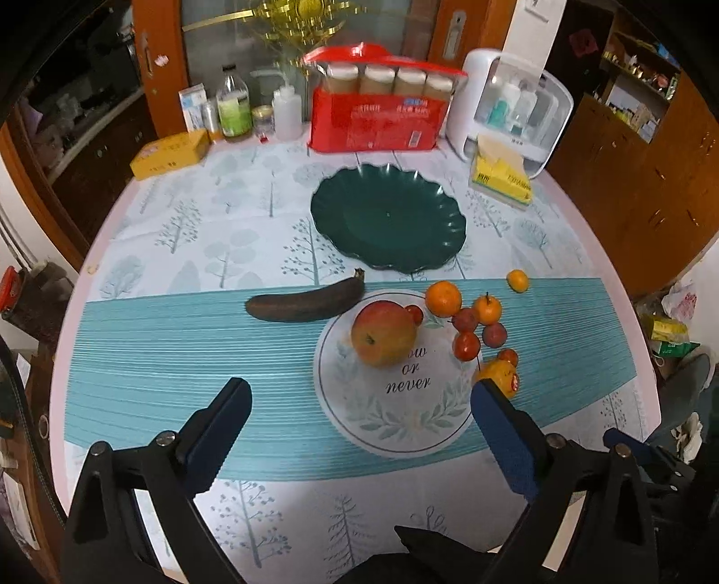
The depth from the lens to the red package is 435 millimetres.
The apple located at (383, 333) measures 66 millimetres across.
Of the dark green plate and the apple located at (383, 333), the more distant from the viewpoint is the dark green plate.
